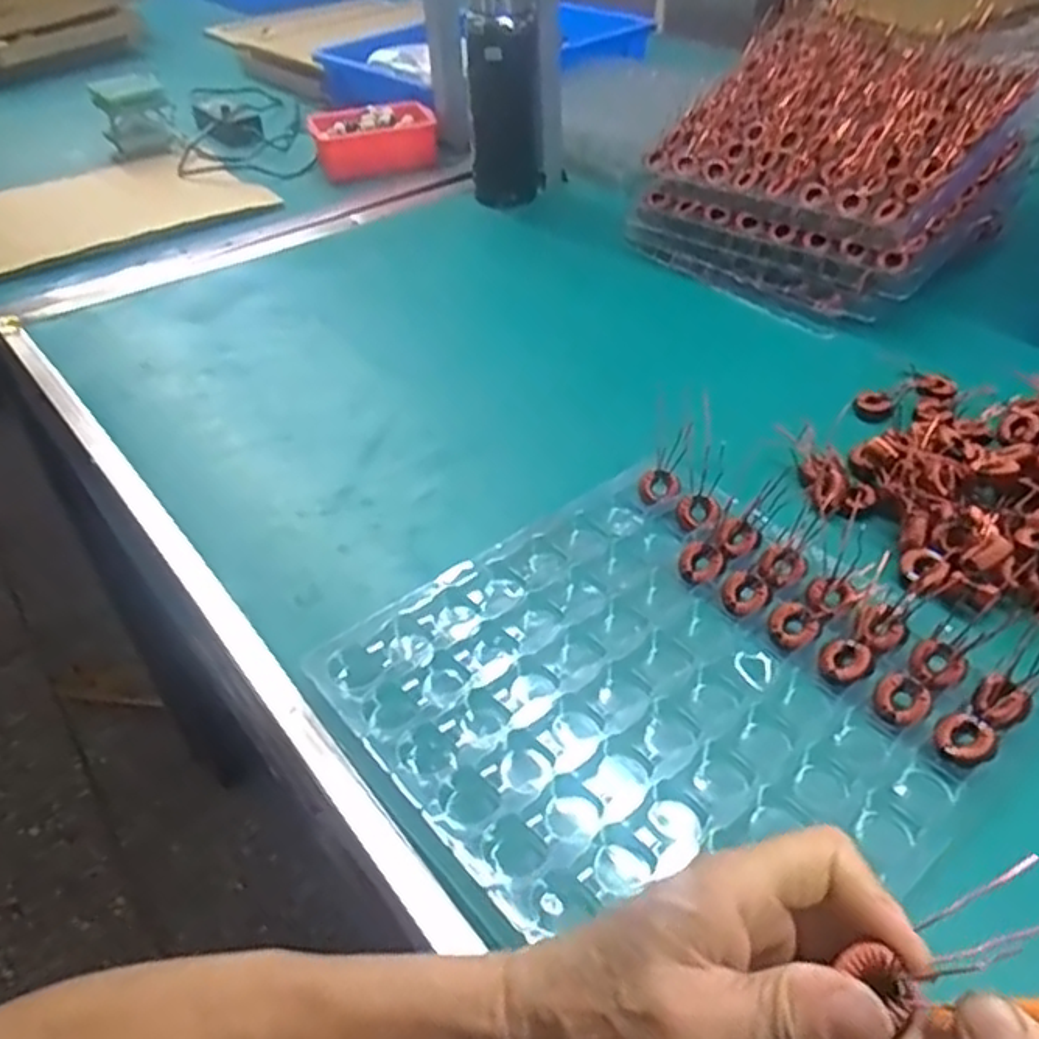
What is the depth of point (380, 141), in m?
1.077
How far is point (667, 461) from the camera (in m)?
0.574
